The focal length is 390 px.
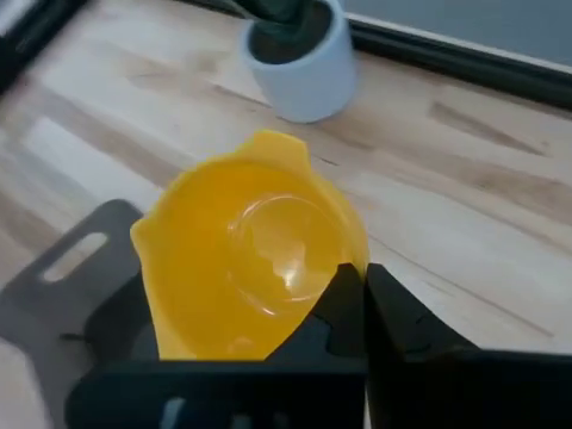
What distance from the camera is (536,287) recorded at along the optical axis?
10.11 inches

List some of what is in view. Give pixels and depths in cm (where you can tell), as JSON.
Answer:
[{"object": "white plant pot", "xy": [302, 54], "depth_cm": 32.2}, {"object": "pouring lip", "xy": [278, 145]}]

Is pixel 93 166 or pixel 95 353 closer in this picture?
pixel 95 353

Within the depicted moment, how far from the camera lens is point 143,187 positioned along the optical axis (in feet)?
1.372

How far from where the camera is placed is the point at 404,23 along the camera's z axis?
39.0cm

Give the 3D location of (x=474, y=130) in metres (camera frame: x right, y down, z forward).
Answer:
(0.163, -0.072, 0.321)

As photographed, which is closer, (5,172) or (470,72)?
(470,72)

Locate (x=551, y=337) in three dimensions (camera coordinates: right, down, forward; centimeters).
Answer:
(17.7, 8.2, 24.2)

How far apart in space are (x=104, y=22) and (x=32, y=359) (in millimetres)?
478

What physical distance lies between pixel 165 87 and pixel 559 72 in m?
0.409

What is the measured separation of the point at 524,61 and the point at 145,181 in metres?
0.383

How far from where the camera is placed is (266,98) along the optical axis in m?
0.385

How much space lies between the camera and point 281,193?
0.468 ft

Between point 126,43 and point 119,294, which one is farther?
point 126,43

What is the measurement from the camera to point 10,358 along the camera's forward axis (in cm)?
38.4

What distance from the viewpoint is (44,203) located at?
458mm

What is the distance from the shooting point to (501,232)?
0.918 feet

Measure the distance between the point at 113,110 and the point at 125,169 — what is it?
98mm
